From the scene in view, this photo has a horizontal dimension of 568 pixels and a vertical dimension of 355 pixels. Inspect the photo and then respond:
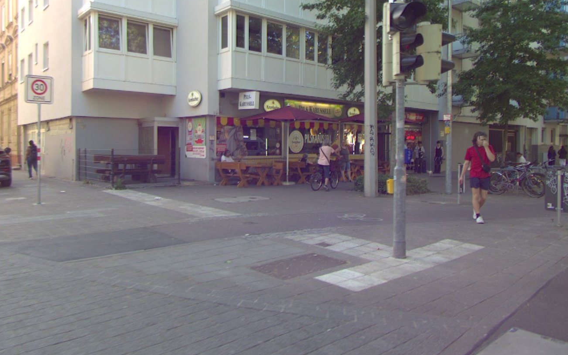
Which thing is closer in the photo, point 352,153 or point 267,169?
point 267,169

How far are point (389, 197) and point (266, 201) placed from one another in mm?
3653

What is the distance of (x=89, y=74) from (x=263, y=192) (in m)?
8.03

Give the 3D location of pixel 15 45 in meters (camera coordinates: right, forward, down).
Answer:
(-15.74, 23.29, -7.39)

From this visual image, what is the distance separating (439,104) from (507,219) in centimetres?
1748

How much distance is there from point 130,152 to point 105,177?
7.83ft

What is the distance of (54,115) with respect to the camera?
16.9 metres

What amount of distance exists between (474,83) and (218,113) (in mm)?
12050

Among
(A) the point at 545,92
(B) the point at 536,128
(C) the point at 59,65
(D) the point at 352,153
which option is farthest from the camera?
(B) the point at 536,128

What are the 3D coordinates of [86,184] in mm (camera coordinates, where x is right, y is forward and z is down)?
(-6799, 14275, 242)

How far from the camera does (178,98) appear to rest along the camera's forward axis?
17045 mm

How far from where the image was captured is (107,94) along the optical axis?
16326 millimetres

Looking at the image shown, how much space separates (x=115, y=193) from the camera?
12.2 m

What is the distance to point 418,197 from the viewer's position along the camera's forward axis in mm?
12731

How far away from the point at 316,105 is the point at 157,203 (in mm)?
11130

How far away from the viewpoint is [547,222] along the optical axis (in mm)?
8761

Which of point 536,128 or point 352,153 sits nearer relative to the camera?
point 352,153

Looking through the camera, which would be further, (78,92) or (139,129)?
(139,129)

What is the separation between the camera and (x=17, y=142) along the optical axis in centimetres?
2360

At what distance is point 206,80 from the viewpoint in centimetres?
1547

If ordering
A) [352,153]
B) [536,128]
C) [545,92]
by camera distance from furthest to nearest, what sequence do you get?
[536,128]
[352,153]
[545,92]

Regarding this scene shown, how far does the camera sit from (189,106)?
1643 centimetres

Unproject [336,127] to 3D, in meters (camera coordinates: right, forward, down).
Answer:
(2.48, 21.35, -2.34)
